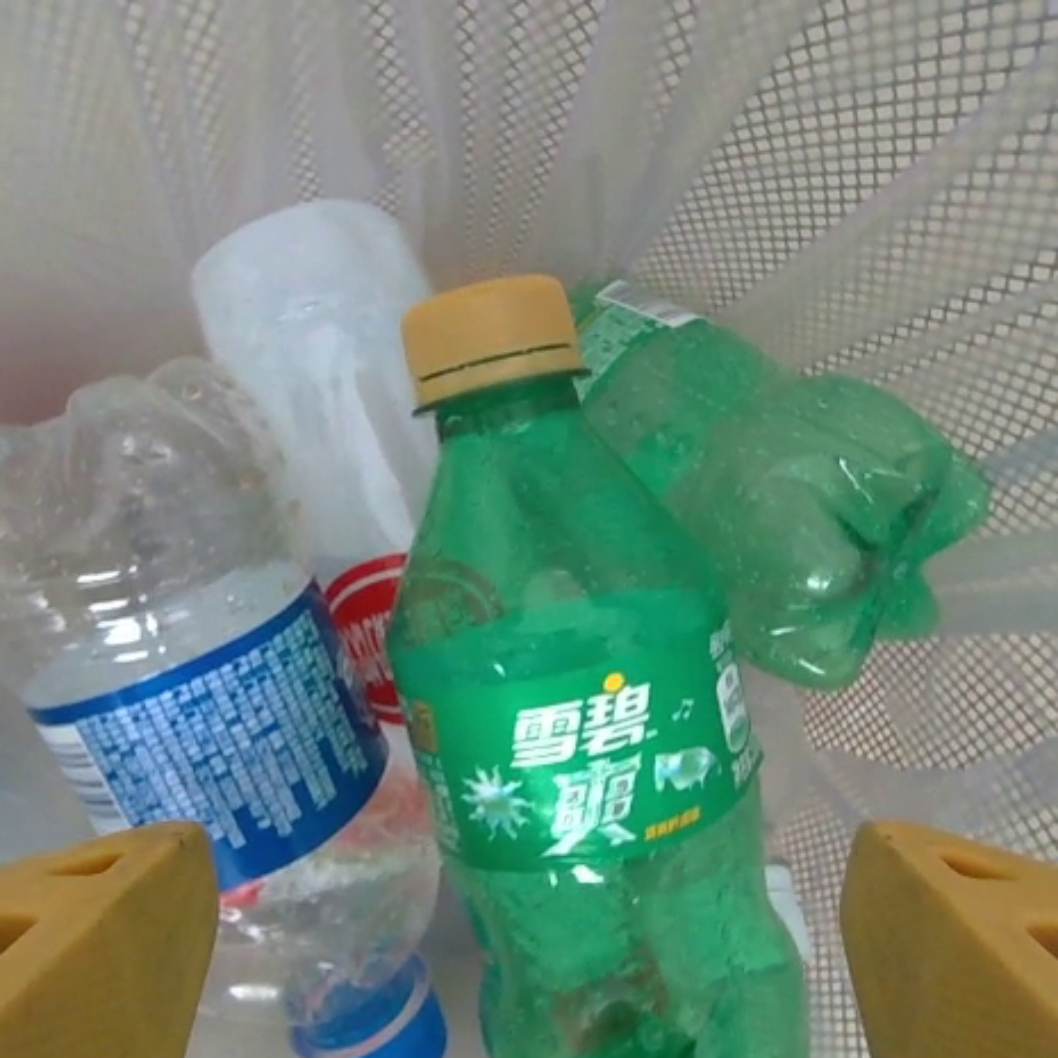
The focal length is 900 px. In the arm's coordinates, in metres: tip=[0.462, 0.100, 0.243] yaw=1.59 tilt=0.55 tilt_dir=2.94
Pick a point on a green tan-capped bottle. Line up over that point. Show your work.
Green tan-capped bottle: pixel (576, 822)
Where the gripper would land: (494, 779)
Gap right in the image ≈ 0.013 m
Gap up in the image ≈ -0.006 m
Image right, in the arm's axes = (cos(yaw), sin(yaw)) = (cos(1.59), sin(1.59)) = (-0.019, 1.000)
Image up, in the arm's axes = (-sin(yaw), cos(yaw)) = (-1.000, -0.019)
Move = gap right × image right + gap up × image up = 0.013 × (-0.019, 1.000) + (-0.006) × (-1.000, -0.019) = (0.006, 0.013) m
Target = tip + move = (0.462, 0.100) + (0.006, 0.013) = (0.468, 0.113) m
Length of the move = √(0.006² + 0.013²) = 0.014 m
Lined up before moving (within 0.02 m)? 0.014 < 0.02, so yes
